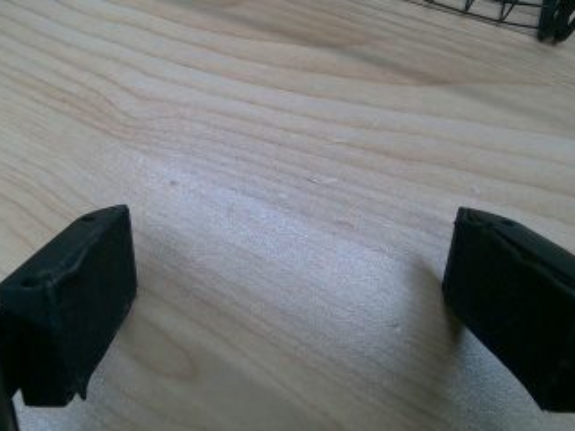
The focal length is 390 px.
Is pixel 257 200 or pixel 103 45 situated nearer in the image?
pixel 257 200

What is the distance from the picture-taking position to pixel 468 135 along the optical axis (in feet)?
0.422

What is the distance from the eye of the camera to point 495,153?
4.96 inches

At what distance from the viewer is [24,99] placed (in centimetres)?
12.4

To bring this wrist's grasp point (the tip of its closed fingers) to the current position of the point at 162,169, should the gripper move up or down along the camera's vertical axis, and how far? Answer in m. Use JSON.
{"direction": "up", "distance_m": 0.020}

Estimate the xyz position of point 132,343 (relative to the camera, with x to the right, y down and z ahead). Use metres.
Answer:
(-0.038, 0.031, 0.092)

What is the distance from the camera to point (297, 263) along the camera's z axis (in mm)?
105

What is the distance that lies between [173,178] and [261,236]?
0.032 meters

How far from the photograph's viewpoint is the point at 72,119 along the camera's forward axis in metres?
0.122

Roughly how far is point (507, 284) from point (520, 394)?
3.8 centimetres

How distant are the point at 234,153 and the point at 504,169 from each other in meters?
0.082

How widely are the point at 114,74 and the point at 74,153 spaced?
1.35 inches

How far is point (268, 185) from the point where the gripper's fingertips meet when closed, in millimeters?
16

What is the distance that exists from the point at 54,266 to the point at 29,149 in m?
0.074

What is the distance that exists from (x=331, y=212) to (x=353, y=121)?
0.114ft

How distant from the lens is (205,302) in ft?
0.323

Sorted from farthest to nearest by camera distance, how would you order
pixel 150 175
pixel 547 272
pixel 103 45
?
pixel 103 45 > pixel 150 175 > pixel 547 272

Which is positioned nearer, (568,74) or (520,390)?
(520,390)

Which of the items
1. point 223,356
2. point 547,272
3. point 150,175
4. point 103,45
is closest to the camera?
point 547,272

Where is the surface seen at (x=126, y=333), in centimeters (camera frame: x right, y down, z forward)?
(-4.0, 2.9, 9.3)

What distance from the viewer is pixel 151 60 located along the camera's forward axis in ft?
0.444

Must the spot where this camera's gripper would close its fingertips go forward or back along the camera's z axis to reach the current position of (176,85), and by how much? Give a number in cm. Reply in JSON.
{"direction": "forward", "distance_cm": 1.8}

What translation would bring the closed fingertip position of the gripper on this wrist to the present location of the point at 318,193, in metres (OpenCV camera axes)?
(0.009, -0.013, 0.003)

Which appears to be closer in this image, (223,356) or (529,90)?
(223,356)

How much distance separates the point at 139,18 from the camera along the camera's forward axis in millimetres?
145

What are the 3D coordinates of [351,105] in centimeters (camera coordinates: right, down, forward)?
(2.1, -3.7, 13.1)

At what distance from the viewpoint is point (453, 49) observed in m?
0.147
